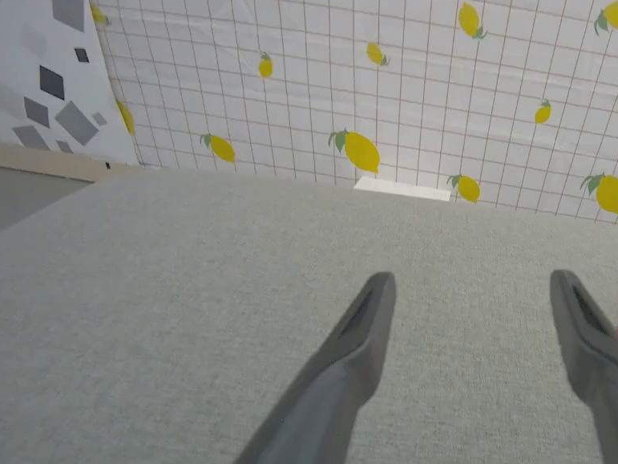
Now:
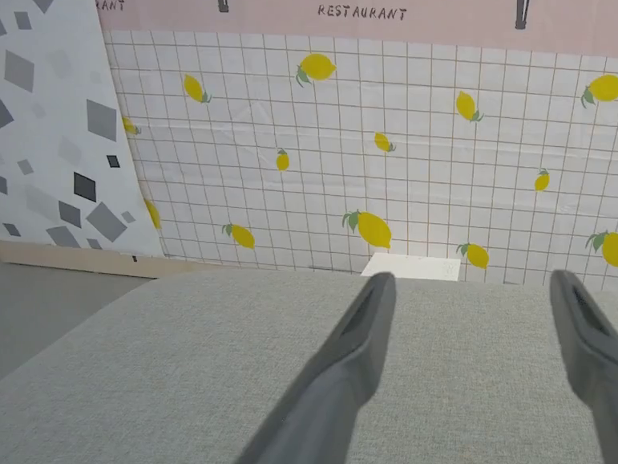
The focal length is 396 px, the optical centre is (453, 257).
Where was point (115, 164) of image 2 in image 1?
[84, 59]
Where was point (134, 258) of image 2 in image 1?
[107, 164]
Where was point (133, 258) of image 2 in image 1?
[106, 164]
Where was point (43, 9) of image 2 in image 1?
out of view
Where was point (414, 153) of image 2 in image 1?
[408, 70]
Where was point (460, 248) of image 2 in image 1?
[451, 179]
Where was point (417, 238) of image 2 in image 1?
[406, 164]
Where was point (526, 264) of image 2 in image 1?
[517, 201]
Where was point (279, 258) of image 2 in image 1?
[260, 176]
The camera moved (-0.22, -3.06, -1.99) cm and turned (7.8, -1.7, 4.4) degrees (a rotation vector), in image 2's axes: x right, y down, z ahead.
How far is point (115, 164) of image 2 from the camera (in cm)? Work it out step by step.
In image 1: (84, 59)
Lens distortion: too large to triangulate
Depth by eye ≈ 85.9 cm
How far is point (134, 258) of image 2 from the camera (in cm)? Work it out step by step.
In image 1: (107, 164)
Lens distortion: too large to triangulate
Depth by eye ≈ 96.7 cm
